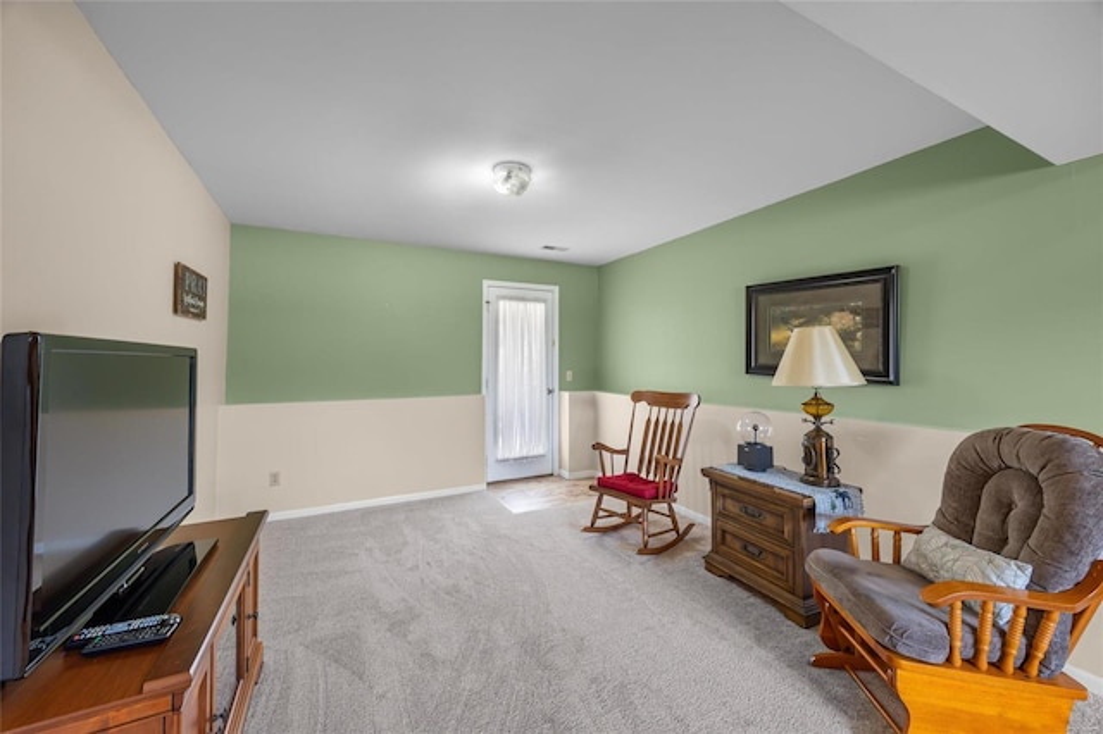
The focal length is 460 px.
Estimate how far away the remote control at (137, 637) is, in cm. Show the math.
Edges: (82, 646), (179, 627)
Real span parallel to the image plane ≈ 22.3 cm
Span in pixels = √((179 - 82)² + (646 - 627)²) = 99 px
Depth = focal length · real span / span in pixels = 460 · 22.3 / 99 = 103.6 cm
